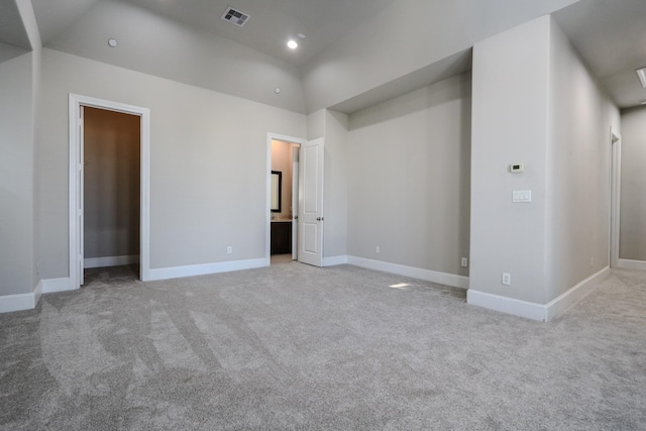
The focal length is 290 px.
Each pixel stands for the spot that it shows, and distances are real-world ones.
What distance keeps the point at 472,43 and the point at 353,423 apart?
3813 millimetres

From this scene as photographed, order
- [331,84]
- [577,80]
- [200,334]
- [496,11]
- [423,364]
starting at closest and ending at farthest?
[423,364]
[200,334]
[496,11]
[577,80]
[331,84]

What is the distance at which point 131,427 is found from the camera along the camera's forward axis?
1.39 metres

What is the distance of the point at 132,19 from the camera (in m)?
3.64

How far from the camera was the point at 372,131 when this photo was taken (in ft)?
17.5

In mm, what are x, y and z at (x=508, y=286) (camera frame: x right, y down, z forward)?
(1954, 745, 3082)

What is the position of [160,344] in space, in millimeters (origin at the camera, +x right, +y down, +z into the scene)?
(-1251, 998, 2256)

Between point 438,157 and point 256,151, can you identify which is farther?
point 256,151

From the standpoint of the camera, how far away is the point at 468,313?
3039 mm

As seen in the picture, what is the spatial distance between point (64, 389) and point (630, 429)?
3.02 m

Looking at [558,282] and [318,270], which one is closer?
[558,282]

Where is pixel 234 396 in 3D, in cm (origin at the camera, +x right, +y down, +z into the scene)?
(-50, 101, 164)

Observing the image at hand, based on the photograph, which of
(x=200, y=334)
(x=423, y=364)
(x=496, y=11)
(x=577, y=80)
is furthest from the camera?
(x=577, y=80)

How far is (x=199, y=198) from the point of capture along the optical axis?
471 cm

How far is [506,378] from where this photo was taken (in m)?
1.86

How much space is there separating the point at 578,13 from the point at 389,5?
6.27ft

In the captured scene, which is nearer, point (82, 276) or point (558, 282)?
point (558, 282)

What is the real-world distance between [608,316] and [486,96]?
2.61 meters

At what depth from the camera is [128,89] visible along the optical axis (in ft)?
13.4

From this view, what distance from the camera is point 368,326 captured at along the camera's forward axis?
8.79 feet

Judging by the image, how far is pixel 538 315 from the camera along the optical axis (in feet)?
9.38

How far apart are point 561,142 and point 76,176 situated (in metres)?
5.74

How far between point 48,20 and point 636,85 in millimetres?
7724
